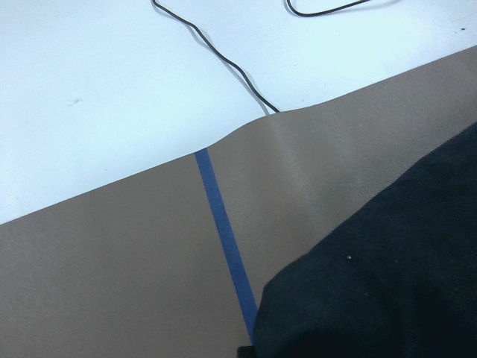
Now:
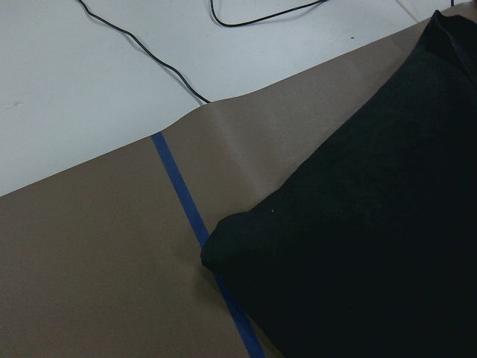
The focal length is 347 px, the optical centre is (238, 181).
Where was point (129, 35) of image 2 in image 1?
[193, 27]
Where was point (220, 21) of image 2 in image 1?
[296, 9]
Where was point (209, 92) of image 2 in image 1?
[275, 95]
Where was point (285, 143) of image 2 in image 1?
[361, 174]
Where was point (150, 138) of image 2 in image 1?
[194, 156]
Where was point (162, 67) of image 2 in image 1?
[225, 64]
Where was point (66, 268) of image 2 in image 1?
[87, 303]
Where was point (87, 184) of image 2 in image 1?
[119, 205]
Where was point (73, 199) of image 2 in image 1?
[103, 222]
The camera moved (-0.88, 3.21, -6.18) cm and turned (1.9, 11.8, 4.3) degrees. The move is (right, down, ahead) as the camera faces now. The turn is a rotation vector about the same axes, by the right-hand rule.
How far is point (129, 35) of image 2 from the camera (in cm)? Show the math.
Match in image 1: (193, 27)
Lens distortion: small
With the camera's turn undone = (193, 27) rotated by (-1.9, -11.8, -4.3) degrees = (107, 40)
Shift in x = 107 - 129 = -22 px
Pixels from centre = 107 - 238 = -131 px
Depth = (focal length × move right - pixels from centre × move ahead) / shift = (347 × (-0.88) - (-131) × (-6.18)) / (-22) = (-305.36 - 809.58) / (-22) = -1114.94 / (-22) = 50.7 cm
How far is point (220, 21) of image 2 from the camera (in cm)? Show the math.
Match in image 1: (296, 9)
Lens distortion: small
With the camera's turn undone = (296, 9) rotated by (-1.9, -11.8, -4.3) degrees = (211, 24)
Shift in x = 211 - 220 = -9 px, too small to triangulate
Estimated depth ≈ 50.8 cm
